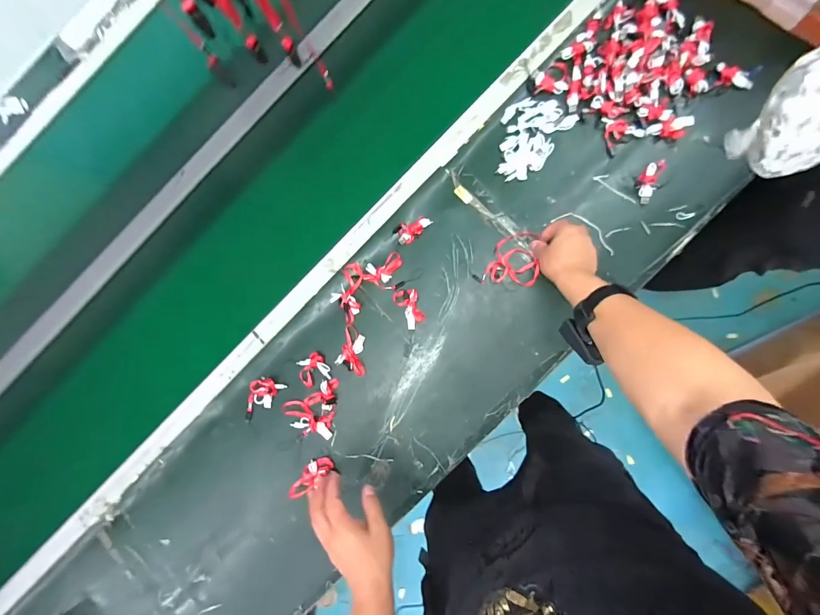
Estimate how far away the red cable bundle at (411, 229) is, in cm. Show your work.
Opposite edges: (399, 243), (427, 218)
Actual size ≈ 7.0 cm
Size in pixels = √((427 − 399)² + (243 − 218)²) = 38 px
Focal length ≈ 350 px
Distance = focal length × actual size ÷ size in pixels = 350 × 7.0 ÷ 38 = 64.5 cm
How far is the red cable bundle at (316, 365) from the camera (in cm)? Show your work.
Opposite edges: (313, 352), (328, 380)
Actual size ≈ 6.1 cm
Size in pixels = √((328 − 313)² + (380 − 352)²) = 32 px
Distance = focal length × actual size ÷ size in pixels = 350 × 6.1 ÷ 32 = 66.7 cm
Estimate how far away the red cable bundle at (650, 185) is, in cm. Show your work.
Opposite edges: (663, 159), (640, 204)
Actual size ≈ 8.6 cm
Size in pixels = √((663 − 640)² + (204 − 159)²) = 51 px
Distance = focal length × actual size ÷ size in pixels = 350 × 8.6 ÷ 51 = 59.0 cm
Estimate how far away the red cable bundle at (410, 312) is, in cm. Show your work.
Opposite edges: (395, 291), (414, 329)
Actual size ≈ 7.9 cm
Size in pixels = √((414 − 395)² + (329 − 291)²) = 42 px
Distance = focal length × actual size ÷ size in pixels = 350 × 7.9 ÷ 42 = 65.8 cm
